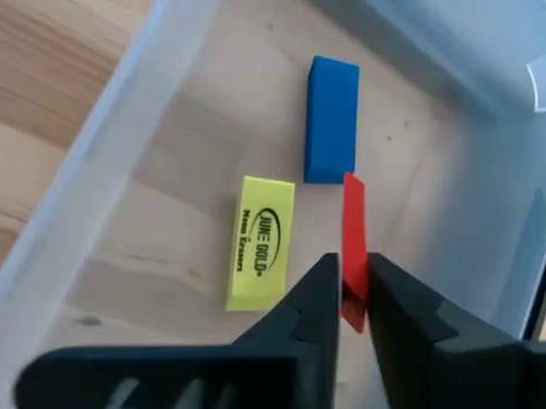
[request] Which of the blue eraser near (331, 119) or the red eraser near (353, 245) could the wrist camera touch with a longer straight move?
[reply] The blue eraser
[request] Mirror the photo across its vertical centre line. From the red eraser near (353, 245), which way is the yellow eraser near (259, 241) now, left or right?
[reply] Right
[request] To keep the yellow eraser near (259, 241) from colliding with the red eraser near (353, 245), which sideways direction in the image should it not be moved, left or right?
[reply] Right
